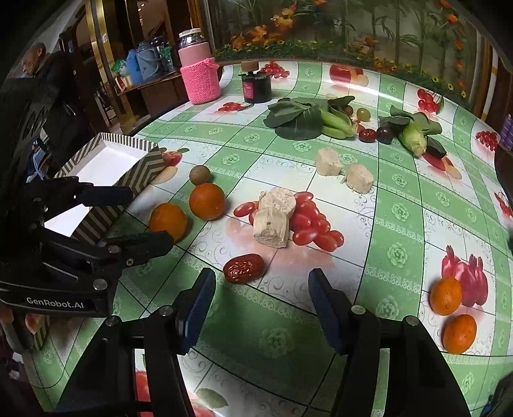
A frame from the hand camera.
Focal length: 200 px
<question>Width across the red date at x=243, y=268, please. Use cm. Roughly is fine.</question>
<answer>2cm</answer>
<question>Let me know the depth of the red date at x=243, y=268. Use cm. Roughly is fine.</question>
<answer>13cm</answer>
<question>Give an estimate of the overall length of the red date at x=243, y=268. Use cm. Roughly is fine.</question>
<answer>3cm</answer>
